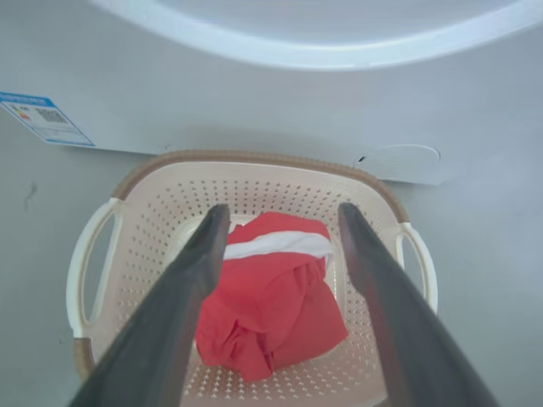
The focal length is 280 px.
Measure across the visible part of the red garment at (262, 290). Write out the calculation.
Real size ≈ 16.7 cm
Opposite edges: (249, 222), (277, 367)
Size in the image = √((277 - 249)² + (367 - 222)²) = 148 px
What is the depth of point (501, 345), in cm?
42.8
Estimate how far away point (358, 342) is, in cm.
33.0
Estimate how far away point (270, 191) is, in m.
0.352
